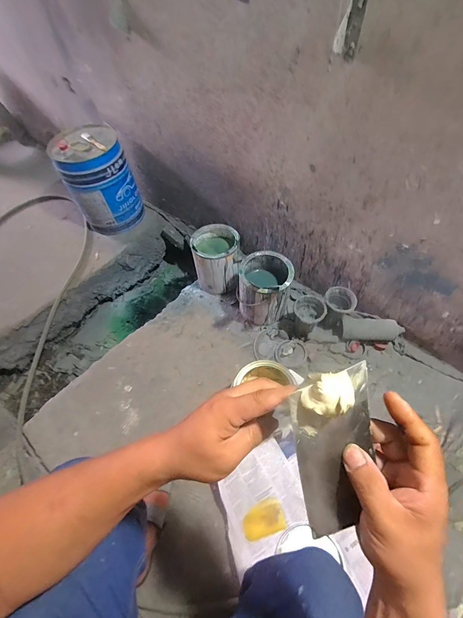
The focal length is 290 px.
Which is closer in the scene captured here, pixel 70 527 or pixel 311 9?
pixel 70 527

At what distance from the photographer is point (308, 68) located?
582mm

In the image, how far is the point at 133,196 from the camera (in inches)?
49.68

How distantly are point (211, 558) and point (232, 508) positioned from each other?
106 millimetres

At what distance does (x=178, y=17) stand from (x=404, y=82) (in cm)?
56.3

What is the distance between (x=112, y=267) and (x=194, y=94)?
73.9cm

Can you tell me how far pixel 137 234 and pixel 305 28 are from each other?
990mm

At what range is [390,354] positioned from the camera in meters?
0.908

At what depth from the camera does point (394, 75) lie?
0.511 m

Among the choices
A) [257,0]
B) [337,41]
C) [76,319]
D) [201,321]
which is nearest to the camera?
[337,41]

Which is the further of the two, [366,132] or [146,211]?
[146,211]

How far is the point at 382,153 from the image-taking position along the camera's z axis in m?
0.610

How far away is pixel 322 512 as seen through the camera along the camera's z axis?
24.0 cm

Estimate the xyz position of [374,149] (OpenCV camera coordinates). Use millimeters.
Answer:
(308, -344, 616)

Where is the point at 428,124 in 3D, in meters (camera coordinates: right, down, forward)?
(0.361, -0.339, 0.524)

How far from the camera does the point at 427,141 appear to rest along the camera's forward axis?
0.543 metres

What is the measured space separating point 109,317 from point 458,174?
133.9 centimetres

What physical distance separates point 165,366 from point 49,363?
0.602m

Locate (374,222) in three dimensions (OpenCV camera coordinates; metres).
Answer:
(0.361, -0.219, 0.720)

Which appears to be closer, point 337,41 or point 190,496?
point 337,41

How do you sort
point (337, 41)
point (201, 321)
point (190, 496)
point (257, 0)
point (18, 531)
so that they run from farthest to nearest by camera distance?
point (201, 321) → point (190, 496) → point (257, 0) → point (337, 41) → point (18, 531)

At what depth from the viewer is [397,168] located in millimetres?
611

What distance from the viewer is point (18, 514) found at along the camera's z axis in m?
0.253
